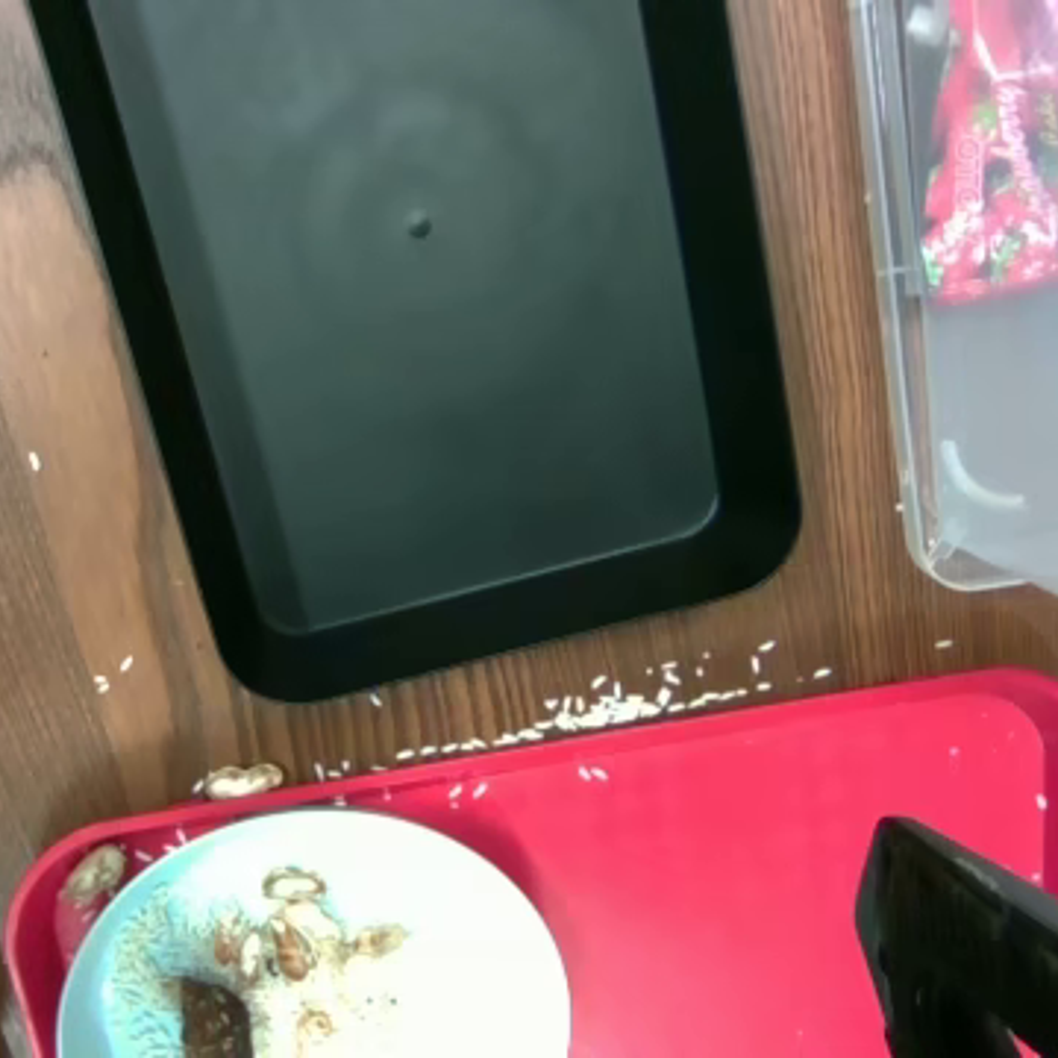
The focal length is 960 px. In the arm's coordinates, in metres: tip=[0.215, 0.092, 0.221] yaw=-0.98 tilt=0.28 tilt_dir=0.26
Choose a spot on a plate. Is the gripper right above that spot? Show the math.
Plate: at (477, 983)
Where the gripper would land: (340, 498)
Offset right in the picture ≈ 0.051 m
Offset up in the picture ≈ -0.185 m
Picture right, in the arm's axes = (cos(yaw), sin(yaw)) = (cos(-0.98), sin(-0.98)) = (0.557, -0.830)
Picture up, in the arm's axes = (-sin(yaw), cos(yaw)) = (0.830, 0.557)
Move = offset right × picture right + offset up × picture up = 0.051 × (0.557, -0.830) + (-0.185) × (0.830, 0.557) = (-0.125, -0.145) m
Target = tip + move = (0.215, 0.092) + (-0.125, -0.145) = (0.090, -0.053) m
Distance to move = √((-0.125)² + (-0.145)²) = 0.191 m
Lined up (within 0.02 m)? 0.191 ≥ 0.02, so no
